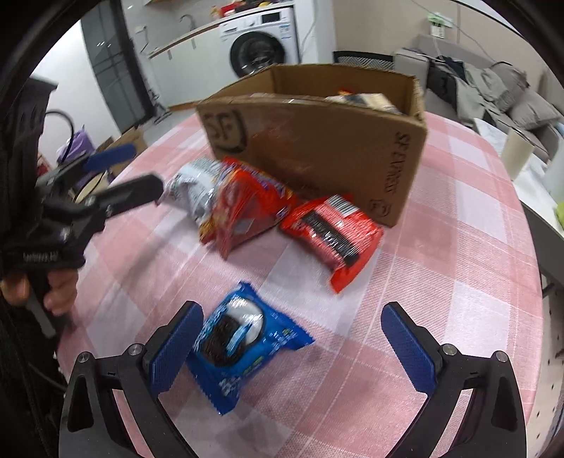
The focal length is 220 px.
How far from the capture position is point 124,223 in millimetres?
231

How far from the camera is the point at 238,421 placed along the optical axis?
0.102 meters

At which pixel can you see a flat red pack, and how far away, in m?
(331,233), 0.143 m

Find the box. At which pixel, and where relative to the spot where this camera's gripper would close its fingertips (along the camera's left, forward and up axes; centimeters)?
(317, 141), offset (-1.6, 0.9, 10.7)

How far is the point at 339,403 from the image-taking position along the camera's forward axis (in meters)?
0.104

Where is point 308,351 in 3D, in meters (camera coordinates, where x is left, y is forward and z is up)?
(-0.010, 0.127, -0.070)

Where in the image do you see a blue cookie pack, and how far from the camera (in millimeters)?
(243, 345), 105 millimeters

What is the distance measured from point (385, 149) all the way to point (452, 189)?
0.147 meters

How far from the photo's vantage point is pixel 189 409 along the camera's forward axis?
106 millimetres

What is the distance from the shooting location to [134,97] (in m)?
1.523

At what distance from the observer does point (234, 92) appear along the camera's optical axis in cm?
19.3

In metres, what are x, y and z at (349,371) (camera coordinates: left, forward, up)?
(-0.036, 0.116, -0.081)

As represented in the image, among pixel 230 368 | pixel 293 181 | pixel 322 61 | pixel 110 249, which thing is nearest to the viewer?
pixel 230 368

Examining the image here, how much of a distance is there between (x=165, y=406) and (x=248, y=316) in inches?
4.32

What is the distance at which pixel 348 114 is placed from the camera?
0.111 meters

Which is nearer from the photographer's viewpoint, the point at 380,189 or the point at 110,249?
the point at 380,189

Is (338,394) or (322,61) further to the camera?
(322,61)

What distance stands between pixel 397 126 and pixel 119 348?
10.88 inches

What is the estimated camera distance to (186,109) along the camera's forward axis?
1.963 m

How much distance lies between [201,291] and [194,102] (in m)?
2.508
